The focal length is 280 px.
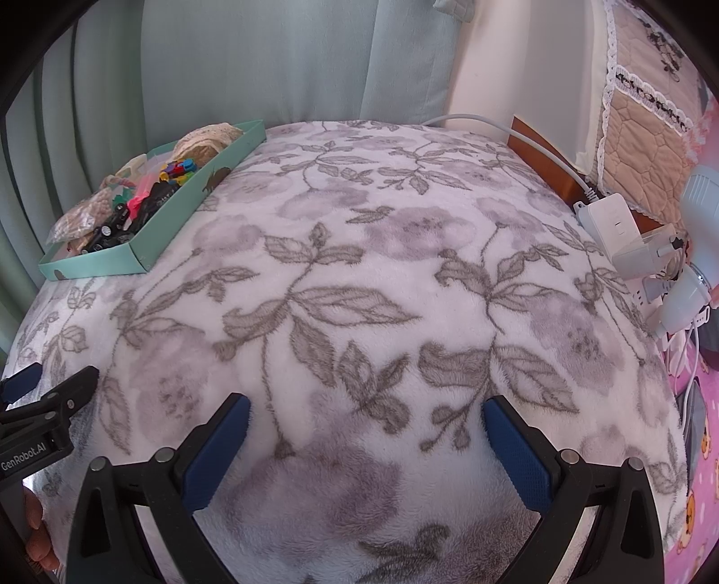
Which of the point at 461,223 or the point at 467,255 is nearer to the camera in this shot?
the point at 467,255

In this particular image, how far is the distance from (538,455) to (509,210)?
8.16 inches

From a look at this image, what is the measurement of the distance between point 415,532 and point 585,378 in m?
0.11

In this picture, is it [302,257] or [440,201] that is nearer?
[302,257]

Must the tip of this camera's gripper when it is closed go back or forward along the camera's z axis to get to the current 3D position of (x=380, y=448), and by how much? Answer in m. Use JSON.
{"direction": "back", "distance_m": 0.032}

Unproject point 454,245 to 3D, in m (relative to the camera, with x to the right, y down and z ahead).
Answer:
(0.058, -0.046, 0.168)

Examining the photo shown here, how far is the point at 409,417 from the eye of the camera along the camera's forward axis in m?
0.10

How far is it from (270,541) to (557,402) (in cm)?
13.7

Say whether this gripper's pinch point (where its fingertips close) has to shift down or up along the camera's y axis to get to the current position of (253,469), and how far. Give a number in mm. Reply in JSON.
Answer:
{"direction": "down", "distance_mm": 23}

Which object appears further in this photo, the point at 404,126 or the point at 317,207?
the point at 404,126

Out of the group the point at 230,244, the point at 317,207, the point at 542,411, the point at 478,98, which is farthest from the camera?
the point at 478,98

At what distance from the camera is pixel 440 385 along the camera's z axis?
0.11m

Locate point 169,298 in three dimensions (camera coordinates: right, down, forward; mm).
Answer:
(-124, -12, 144)

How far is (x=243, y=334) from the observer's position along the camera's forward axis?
0.13m

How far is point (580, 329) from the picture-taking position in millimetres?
129

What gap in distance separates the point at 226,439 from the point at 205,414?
0.03 m

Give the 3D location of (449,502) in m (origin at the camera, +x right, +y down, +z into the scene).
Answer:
(0.032, 0.069, 0.083)

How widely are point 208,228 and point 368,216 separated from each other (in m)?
0.13

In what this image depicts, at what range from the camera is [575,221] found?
0.681ft

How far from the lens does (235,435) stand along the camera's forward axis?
0.292ft

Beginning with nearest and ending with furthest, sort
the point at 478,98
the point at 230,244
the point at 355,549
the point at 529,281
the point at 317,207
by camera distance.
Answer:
1. the point at 355,549
2. the point at 529,281
3. the point at 230,244
4. the point at 317,207
5. the point at 478,98

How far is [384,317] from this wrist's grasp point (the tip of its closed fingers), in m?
0.04

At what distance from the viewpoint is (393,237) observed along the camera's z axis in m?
0.17

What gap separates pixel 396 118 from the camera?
34.9cm

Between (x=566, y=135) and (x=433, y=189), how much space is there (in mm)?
200

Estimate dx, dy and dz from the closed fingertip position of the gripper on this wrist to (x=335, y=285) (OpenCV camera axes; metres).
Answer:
(-0.016, -0.053, 0.018)

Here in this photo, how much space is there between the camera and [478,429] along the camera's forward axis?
0.328 ft
